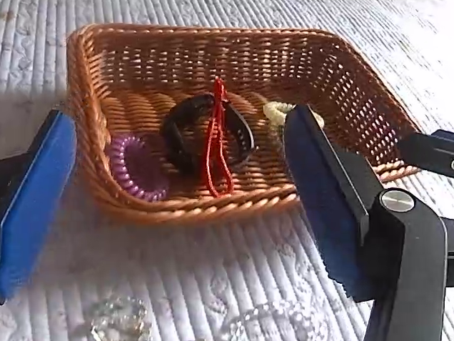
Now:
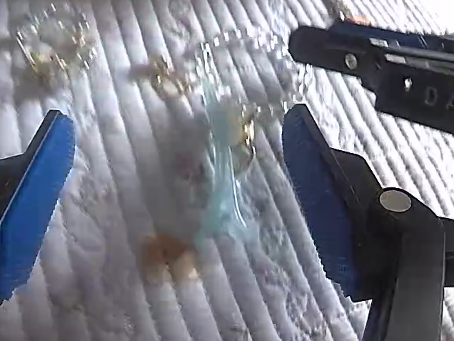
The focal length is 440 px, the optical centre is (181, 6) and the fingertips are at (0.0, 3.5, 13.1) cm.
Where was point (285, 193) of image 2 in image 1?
out of view
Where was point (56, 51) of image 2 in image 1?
[122, 337]
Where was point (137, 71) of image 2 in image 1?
out of view
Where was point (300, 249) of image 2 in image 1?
out of view
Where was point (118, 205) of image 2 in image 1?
out of view
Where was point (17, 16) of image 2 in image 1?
[88, 305]
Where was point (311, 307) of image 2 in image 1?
out of view
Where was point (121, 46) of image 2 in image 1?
[172, 327]
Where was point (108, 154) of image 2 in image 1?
out of view
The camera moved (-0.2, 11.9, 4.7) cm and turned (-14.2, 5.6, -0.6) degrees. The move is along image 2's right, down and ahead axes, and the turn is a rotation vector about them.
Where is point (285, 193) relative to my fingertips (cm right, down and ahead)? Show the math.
Same point in image 1: out of view, so can't triangulate
Depth ≈ 17.8 cm
Right of the camera ≈ 4.6 cm
Down from the camera ≈ 8.2 cm
From the fingertips = (right, down, depth) − fingertips = (4.6, 8.2, 17.8) − (0.0, 3.5, 13.1) = (4.6, 4.7, 4.7) cm
Between the fingers? no
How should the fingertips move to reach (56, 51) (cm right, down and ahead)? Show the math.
Same point in image 1: (122, 337)
Lens distortion: too large to triangulate
Depth ≈ 19.6 cm
Right of the camera ≈ -5.8 cm
Down from the camera ≈ 2.1 cm
From the fingertips = (right, down, depth) − fingertips = (-5.8, 2.1, 19.6) − (0.0, 3.5, 13.1) = (-5.8, -1.4, 6.5) cm
Between the fingers? no
